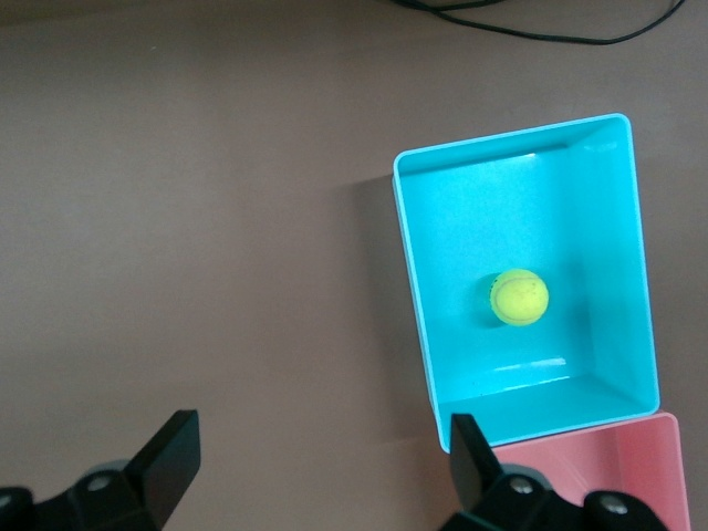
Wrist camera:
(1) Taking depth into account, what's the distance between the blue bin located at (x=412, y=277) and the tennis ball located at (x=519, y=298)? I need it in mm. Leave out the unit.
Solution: 128
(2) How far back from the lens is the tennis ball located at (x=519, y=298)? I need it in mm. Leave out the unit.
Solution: 475
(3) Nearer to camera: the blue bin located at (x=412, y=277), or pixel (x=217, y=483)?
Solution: blue bin located at (x=412, y=277)
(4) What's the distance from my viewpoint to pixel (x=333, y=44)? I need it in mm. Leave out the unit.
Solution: 502
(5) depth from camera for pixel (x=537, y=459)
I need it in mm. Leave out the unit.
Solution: 555
